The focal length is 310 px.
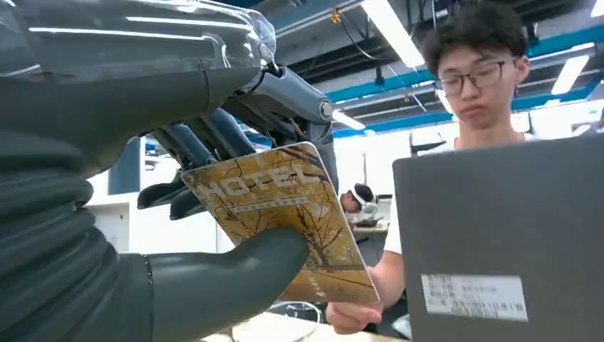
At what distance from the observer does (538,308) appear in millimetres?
200

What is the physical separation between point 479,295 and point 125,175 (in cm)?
73.4

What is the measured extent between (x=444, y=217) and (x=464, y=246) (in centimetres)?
2.4

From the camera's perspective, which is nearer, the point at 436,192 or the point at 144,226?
the point at 436,192

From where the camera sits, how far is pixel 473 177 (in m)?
0.218

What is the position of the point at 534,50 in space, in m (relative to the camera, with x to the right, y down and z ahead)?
(2.370, -1.278, 3.142)

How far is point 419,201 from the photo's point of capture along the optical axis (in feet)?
0.781

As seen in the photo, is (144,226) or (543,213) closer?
(543,213)

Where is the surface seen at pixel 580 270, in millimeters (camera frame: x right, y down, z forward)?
(170, 61, 188)

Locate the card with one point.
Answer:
(285, 217)

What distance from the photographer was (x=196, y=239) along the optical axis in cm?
65.0

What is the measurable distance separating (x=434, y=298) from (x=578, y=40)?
400.9cm

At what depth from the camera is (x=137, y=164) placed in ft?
2.356

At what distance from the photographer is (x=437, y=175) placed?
0.230 m

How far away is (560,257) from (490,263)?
4.0 centimetres

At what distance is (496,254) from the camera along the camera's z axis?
8.34 inches

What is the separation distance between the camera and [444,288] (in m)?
0.231
